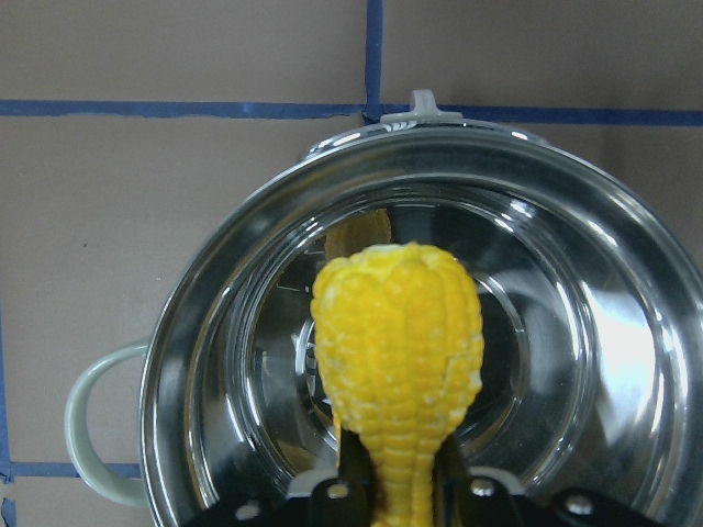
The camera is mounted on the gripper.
Determine how far the end effector tips are from the pot @ (x=589, y=403). 13.7 centimetres
In this picture, how far from the camera is the corn @ (x=397, y=310)? 14.6 centimetres
Measure how far the corn @ (x=397, y=310) sits above or below the gripper's centerline in the wrist view. up 4.6 centimetres
